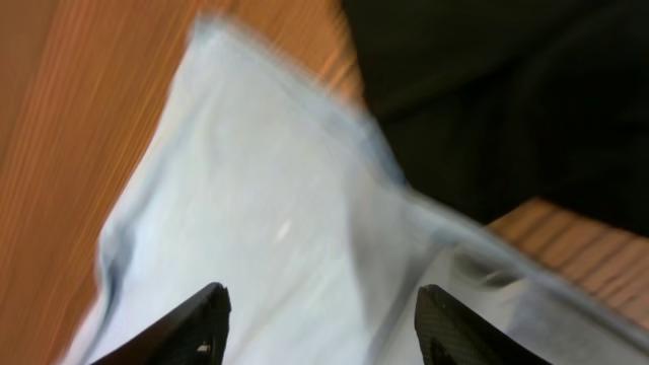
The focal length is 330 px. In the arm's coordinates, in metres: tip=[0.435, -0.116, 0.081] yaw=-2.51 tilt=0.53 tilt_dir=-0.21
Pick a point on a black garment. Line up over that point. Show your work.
Black garment: at (505, 80)
Spot straight below the gripper: (381, 240)
Error right in the picture ≈ 0.057 m
Error up in the picture ≈ 0.077 m
Picture right, in the arm's axes = (cos(yaw), sin(yaw)) = (cos(-2.51), sin(-2.51)) = (-0.807, -0.590)
Picture up, in the arm's axes = (-sin(yaw), cos(yaw)) = (0.590, -0.807)
Move = error right × picture right + error up × picture up = 0.057 × (-0.807, -0.590) + 0.077 × (0.590, -0.807) = (-0.001, -0.096) m
Goal = tip + move = (0.435, -0.116) + (-0.001, -0.096) = (0.434, -0.212) m
Length of the move = √((-0.001)² + (-0.096)²) = 0.096 m
Lined up before the move (within 0.02 m)? 0.096 ≥ 0.02, so no
